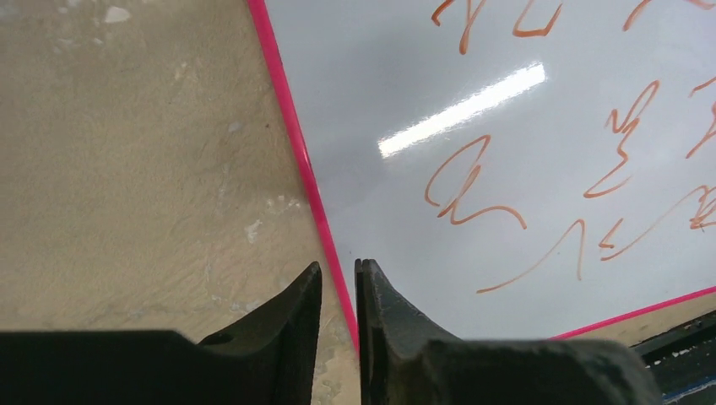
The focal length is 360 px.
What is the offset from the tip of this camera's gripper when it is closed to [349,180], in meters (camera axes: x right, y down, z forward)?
(0.001, -0.036, 0.020)

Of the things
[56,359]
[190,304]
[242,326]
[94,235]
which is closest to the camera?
[56,359]

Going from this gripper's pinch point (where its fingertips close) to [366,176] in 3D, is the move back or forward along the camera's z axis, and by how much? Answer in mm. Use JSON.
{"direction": "forward", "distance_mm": 20}

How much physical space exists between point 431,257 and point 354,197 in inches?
2.36

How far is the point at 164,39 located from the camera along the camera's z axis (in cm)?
12.8

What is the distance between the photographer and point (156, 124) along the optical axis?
0.141m

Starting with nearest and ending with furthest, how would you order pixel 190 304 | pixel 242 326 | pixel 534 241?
pixel 242 326, pixel 190 304, pixel 534 241

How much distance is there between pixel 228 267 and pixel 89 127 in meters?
0.083

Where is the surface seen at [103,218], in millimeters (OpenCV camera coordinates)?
(-113, 6, 156)

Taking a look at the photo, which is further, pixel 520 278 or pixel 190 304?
pixel 520 278

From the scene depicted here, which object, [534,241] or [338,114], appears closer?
[338,114]

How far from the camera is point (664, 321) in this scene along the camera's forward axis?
0.284 m

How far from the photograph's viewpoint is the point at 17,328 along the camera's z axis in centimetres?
17.3

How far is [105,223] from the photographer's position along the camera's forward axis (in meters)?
0.157

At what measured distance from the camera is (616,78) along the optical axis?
0.168 meters

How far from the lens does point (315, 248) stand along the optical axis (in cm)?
18.4

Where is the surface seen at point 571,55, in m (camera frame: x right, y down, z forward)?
(0.092, -0.066, 0.159)

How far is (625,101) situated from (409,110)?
11.0cm

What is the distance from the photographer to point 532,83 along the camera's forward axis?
161 mm

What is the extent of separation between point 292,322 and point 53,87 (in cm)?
12.6

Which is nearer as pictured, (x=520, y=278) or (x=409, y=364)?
(x=409, y=364)

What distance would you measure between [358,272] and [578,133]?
0.129m

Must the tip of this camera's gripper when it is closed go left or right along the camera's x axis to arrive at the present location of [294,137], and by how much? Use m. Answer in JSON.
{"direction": "left", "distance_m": 0.021}

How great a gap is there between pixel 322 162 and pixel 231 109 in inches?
1.69

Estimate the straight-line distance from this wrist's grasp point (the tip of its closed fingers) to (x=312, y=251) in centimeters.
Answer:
4.1

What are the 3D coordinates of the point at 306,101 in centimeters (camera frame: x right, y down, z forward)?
(-2.3, -4.2, 14.7)

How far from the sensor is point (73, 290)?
16.9 centimetres
